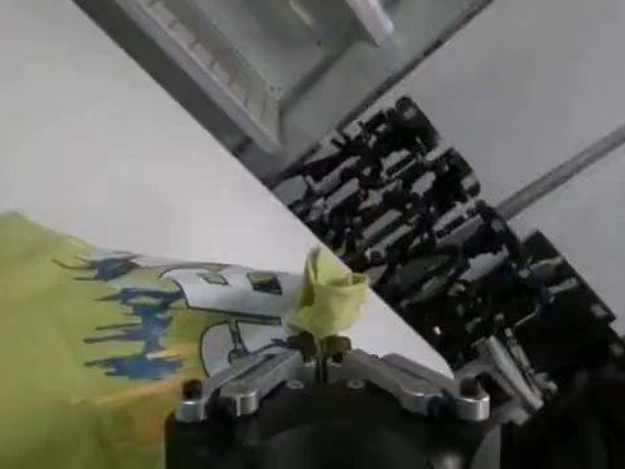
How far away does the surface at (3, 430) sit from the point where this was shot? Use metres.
0.17 metres

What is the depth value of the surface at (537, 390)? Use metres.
1.87 metres

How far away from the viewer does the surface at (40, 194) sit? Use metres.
0.26 metres

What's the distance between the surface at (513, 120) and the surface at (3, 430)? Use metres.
1.88 metres

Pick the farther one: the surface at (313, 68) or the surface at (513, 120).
The surface at (513, 120)

